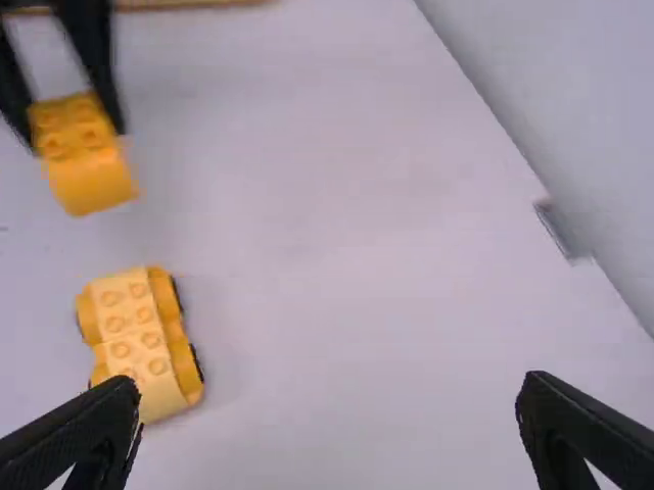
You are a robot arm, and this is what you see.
The length of the yellow block seen at (x=76, y=140) is about 0.055 m.
The depth of the yellow block seen at (x=76, y=140) is 0.179 m.
